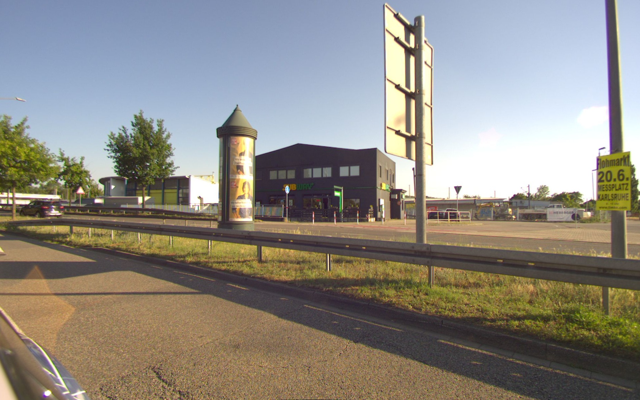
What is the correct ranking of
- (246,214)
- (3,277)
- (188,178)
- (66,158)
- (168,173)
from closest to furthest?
(3,277), (246,214), (168,173), (66,158), (188,178)

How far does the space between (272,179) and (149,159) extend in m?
13.3

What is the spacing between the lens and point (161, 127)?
3318 cm

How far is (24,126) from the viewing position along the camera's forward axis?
79.8 ft

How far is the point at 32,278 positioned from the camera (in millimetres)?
7046

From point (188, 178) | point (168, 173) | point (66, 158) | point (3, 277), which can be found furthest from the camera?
point (188, 178)

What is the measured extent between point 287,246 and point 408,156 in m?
3.38

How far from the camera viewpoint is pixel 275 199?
45664 millimetres

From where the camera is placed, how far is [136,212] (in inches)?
1279

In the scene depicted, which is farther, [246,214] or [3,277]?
[246,214]

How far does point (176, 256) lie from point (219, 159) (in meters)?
5.79

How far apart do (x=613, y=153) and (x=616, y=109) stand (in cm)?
69

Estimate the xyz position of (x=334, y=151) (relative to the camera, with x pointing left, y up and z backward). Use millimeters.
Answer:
(-2054, 4967, -35905)

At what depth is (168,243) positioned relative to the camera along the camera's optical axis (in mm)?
9925

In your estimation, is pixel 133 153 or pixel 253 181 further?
pixel 133 153

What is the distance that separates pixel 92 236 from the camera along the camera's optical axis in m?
14.1

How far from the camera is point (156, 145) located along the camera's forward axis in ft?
108

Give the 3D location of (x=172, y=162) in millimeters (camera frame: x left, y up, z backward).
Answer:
(14406, 3540, -33511)

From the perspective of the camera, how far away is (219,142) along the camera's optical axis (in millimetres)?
13829

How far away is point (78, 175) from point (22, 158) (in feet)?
54.1

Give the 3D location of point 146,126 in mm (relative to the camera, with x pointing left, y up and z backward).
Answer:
(16087, 6716, -31824)

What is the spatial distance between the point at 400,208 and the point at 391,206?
1.03 meters

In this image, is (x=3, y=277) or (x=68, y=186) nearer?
(x=3, y=277)
